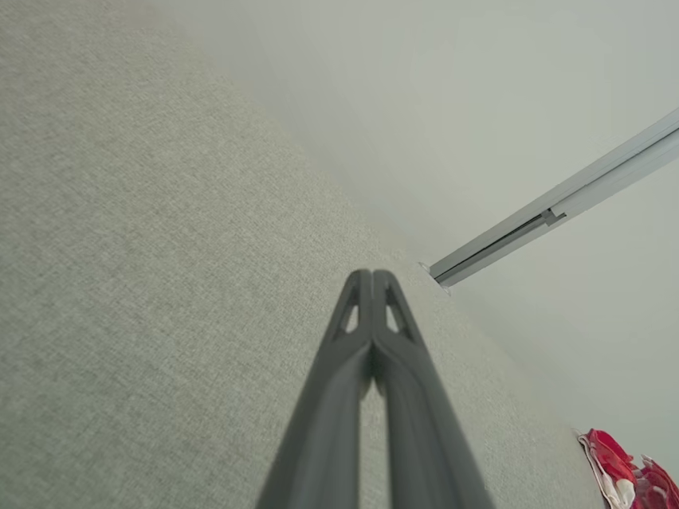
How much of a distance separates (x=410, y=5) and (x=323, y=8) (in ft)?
0.440

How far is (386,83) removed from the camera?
24.92 inches

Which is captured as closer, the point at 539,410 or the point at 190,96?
the point at 190,96

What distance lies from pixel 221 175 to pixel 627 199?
663 millimetres

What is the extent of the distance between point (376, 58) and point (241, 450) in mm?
599

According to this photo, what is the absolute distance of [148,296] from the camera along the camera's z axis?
0.201 m

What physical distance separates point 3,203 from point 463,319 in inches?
16.57

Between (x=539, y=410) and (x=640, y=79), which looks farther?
(x=640, y=79)

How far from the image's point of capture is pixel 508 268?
74.4 centimetres

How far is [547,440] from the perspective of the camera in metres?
0.422

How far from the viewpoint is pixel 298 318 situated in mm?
258

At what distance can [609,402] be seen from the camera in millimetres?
847

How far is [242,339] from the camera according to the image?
221 millimetres

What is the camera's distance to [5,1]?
0.248 m

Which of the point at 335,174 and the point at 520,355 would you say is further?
the point at 520,355

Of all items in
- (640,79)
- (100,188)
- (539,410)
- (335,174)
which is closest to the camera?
(100,188)

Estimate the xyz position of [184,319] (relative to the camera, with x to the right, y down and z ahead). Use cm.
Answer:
(-7.7, 3.3, 20.6)

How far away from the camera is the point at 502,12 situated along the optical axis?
0.538m

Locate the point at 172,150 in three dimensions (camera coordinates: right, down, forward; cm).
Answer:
(-10.8, -6.8, 26.9)

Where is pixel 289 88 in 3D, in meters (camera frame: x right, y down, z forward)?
(-0.083, -0.285, 0.681)

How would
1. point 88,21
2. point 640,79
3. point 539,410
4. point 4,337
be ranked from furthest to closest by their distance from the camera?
point 640,79
point 539,410
point 88,21
point 4,337

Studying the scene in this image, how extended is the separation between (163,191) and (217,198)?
35 mm

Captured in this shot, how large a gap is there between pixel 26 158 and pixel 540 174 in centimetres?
66.6
